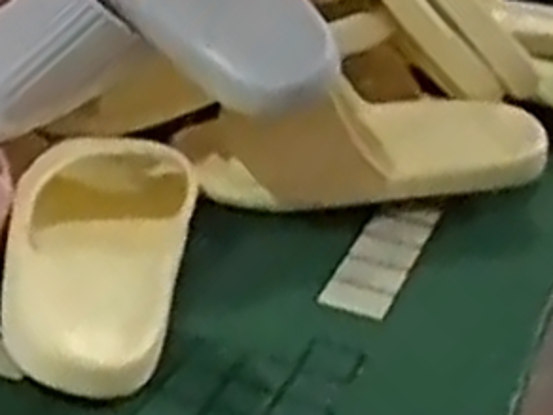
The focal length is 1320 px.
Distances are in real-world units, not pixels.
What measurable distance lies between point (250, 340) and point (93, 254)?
10.1cm

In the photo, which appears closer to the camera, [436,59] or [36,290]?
[36,290]

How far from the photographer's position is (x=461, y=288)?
848 mm

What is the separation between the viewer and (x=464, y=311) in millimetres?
842

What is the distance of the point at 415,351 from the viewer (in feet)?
2.63

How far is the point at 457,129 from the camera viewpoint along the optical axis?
3.273 feet

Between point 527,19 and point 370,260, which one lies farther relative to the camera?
point 527,19

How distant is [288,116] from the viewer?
908 mm

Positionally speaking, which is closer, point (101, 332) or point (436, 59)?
point (101, 332)

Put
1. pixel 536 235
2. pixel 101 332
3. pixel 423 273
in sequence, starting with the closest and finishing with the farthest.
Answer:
1. pixel 101 332
2. pixel 423 273
3. pixel 536 235

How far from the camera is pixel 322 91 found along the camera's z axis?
2.866ft

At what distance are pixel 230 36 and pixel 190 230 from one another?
16.1cm

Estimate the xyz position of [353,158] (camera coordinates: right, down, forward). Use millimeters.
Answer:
(51, -34, 903)

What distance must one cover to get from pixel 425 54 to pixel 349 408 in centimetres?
35.6

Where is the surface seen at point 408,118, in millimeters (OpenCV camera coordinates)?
(95, -65, 976)

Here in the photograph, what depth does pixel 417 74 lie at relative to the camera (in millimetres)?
1048

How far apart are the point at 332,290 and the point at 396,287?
0.04 meters

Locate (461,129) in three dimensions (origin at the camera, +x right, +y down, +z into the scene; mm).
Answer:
(136, -58, 997)

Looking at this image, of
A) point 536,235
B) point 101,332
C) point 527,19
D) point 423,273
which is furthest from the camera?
point 527,19

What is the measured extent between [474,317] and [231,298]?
163 mm

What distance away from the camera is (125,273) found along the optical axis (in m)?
0.74

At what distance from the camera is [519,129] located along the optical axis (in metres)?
0.99

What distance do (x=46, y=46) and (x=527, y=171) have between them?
1.123 ft
